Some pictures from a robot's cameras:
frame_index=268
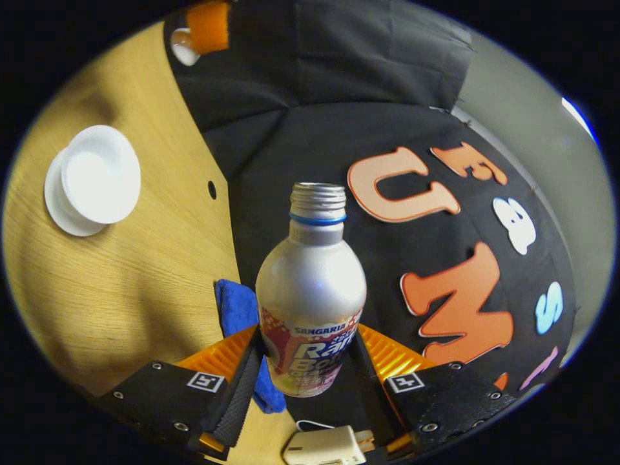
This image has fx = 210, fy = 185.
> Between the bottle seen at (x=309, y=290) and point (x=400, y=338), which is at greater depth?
point (x=400, y=338)
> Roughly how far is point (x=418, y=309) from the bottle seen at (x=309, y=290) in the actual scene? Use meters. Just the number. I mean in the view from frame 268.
0.372
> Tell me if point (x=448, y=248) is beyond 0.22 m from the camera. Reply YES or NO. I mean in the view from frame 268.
YES.
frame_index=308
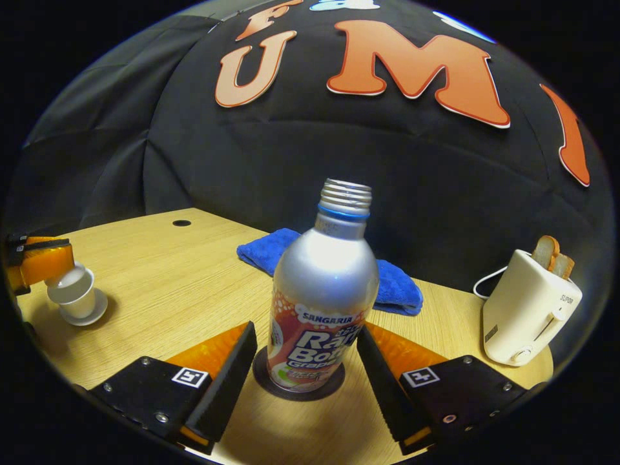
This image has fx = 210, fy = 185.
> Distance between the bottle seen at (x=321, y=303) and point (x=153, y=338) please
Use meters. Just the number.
0.263
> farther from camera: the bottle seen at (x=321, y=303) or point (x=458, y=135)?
point (x=458, y=135)
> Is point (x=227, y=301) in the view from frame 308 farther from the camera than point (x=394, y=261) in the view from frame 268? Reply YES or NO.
NO.
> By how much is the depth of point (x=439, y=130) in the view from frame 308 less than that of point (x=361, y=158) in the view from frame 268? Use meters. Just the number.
0.293
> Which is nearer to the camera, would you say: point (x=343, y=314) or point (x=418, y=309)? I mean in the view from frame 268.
point (x=343, y=314)
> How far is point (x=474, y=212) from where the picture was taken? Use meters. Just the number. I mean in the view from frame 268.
0.452
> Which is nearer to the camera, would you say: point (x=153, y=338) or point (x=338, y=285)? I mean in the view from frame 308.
point (x=338, y=285)
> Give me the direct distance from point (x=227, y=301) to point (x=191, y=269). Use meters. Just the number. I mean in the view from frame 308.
0.129
